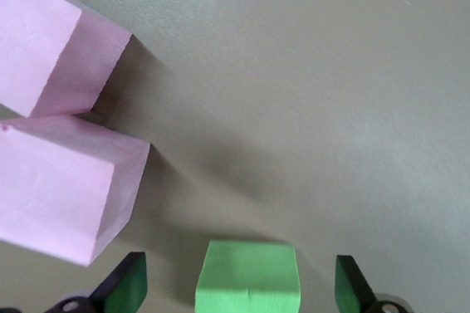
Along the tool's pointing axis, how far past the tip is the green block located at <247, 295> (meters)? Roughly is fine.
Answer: About 0.01 m along the axis.
